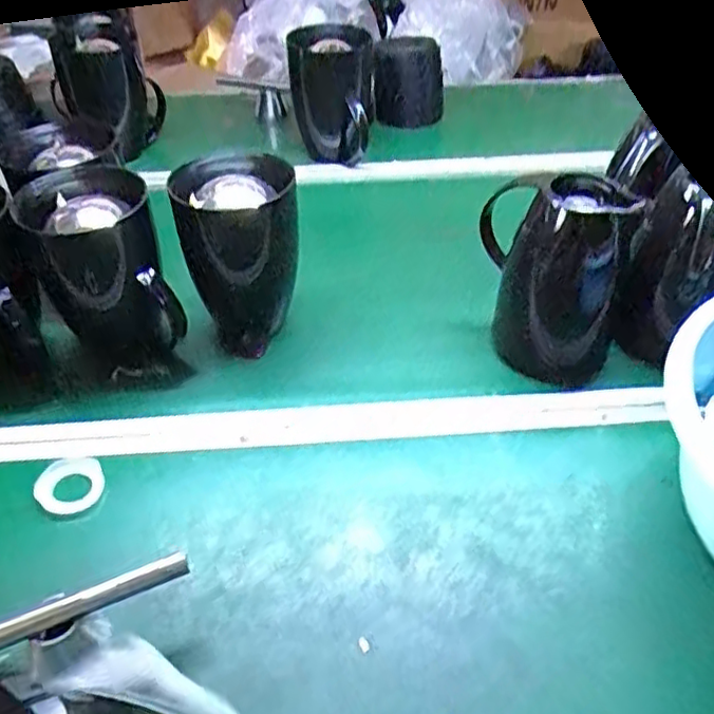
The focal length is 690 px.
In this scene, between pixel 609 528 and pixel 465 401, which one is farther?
pixel 465 401

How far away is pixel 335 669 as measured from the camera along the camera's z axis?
1.696ft

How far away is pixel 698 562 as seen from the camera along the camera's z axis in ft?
1.922

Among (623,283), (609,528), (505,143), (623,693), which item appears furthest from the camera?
(505,143)

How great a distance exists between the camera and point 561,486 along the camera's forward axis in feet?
2.099

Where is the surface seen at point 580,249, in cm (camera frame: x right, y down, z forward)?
(22.1, -10.6, 68.1)

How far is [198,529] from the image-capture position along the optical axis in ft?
1.984

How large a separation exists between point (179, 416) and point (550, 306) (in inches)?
15.82

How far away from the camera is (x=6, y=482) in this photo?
68.4cm

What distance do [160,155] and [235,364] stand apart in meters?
0.561

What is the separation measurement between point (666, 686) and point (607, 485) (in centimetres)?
18.3

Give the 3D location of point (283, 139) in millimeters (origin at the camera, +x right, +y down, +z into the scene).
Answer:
(-139, -411, 1306)

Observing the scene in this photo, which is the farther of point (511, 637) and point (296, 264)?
point (296, 264)

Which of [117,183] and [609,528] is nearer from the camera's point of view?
[609,528]

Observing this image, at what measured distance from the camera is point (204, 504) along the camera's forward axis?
2.047 feet

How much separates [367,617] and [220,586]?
0.123 meters

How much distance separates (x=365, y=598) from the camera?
56.3 centimetres

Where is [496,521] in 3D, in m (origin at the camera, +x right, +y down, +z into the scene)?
(0.123, 0.144, 0.606)

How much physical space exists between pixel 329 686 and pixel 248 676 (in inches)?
2.38

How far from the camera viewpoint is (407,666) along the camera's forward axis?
51.7 cm

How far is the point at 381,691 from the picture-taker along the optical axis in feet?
1.651

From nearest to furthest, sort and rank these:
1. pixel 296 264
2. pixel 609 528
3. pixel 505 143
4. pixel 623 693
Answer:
pixel 623 693
pixel 609 528
pixel 296 264
pixel 505 143

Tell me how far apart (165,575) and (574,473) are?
37.9 centimetres
